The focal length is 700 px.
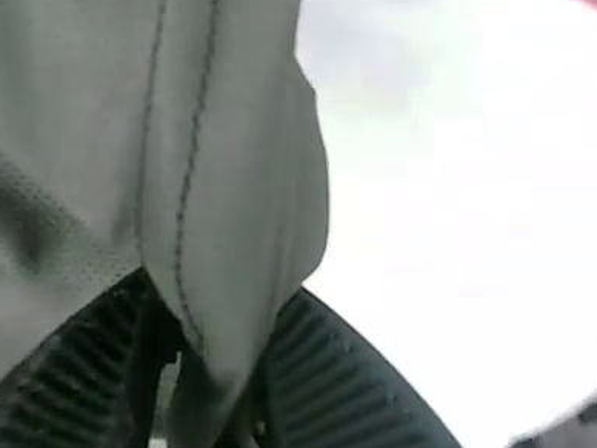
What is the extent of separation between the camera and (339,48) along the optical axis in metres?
0.22

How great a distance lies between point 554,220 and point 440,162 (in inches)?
1.80

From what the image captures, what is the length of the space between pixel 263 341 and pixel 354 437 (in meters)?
0.03

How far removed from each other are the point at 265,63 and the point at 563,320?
19.6 cm

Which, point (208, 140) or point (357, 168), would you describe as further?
point (357, 168)

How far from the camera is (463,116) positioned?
228mm

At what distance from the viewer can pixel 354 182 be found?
0.23m

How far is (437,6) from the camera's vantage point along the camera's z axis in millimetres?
214

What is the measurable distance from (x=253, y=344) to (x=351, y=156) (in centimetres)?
12.7

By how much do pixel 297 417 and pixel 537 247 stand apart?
176 mm

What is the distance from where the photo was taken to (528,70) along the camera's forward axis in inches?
8.82

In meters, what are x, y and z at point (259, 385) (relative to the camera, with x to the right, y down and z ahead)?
(-0.006, 0.025, 0.109)

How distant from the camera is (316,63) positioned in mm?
217

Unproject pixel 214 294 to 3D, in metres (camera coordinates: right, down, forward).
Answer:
(-0.013, 0.011, 0.108)

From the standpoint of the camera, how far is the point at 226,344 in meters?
0.11

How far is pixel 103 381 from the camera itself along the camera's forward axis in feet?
0.33

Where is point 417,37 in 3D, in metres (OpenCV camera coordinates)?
(0.036, -0.057, 0.217)

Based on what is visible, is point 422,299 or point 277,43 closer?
point 277,43

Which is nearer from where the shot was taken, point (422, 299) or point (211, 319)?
point (211, 319)

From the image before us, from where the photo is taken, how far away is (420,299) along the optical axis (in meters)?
0.25

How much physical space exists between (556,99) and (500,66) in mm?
22
